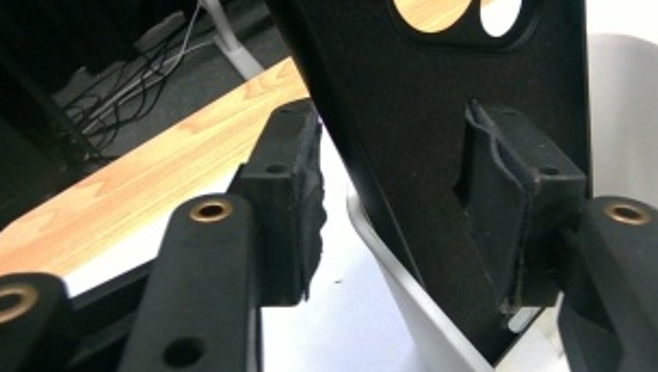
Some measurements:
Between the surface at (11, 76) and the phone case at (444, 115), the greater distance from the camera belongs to the surface at (11, 76).
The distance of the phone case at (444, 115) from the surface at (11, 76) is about 129.4 cm.
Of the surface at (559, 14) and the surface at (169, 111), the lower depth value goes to the surface at (559, 14).
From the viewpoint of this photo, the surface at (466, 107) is 11.3 cm away.
